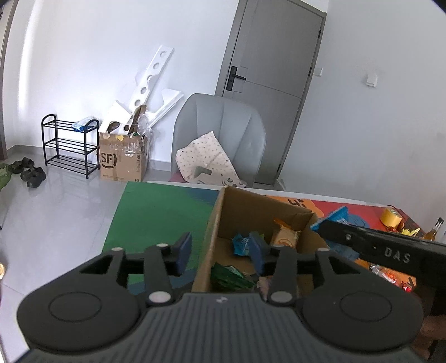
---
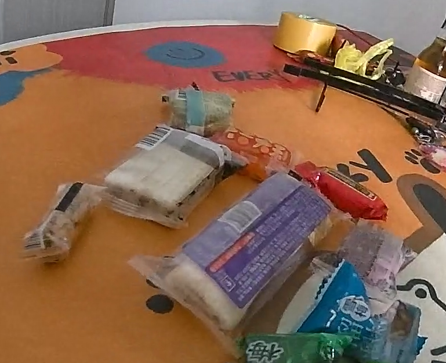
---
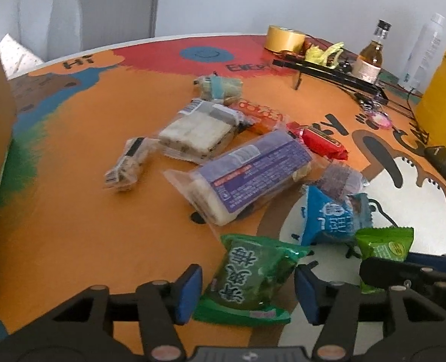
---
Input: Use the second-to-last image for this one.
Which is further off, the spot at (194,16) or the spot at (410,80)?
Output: It's the spot at (194,16).
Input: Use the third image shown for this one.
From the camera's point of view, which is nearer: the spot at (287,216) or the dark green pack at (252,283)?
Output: The dark green pack at (252,283) is closer to the camera.
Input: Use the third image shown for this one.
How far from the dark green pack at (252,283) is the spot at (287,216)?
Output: About 9.1 centimeters.
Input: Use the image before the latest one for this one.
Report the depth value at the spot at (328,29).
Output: The depth is 56.2 centimeters.
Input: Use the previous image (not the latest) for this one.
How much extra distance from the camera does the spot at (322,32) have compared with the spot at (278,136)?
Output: Looks like 19.3 centimeters.
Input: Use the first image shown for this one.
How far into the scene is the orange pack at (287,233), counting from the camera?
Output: 30.7 centimeters.
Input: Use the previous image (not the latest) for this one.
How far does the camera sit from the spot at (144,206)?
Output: Its depth is about 24.5 centimeters.
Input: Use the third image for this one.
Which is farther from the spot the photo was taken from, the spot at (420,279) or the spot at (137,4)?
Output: The farther one is the spot at (137,4).
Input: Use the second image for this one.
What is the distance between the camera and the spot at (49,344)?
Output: 17.5 centimeters from the camera.
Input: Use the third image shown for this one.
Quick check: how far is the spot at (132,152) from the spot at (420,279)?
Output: Around 21.0 centimeters.
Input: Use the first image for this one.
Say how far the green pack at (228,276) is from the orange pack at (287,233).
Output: Somewhere around 12.4 centimeters.
